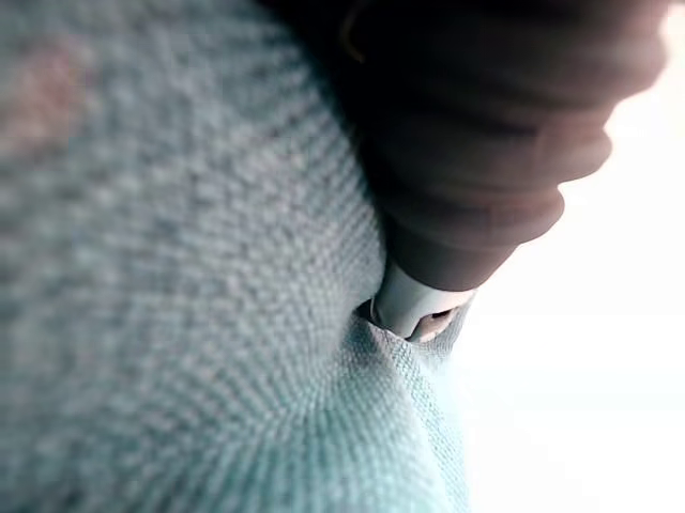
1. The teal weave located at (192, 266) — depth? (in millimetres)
around 51 millimetres
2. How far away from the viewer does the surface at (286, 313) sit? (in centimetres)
around 6.6 centimetres
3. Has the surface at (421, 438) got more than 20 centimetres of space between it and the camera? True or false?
false
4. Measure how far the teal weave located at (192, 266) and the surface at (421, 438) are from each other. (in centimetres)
around 7.0 centimetres
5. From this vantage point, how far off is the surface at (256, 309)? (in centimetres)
around 6.0 centimetres
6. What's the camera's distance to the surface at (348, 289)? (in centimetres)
around 8.0 centimetres
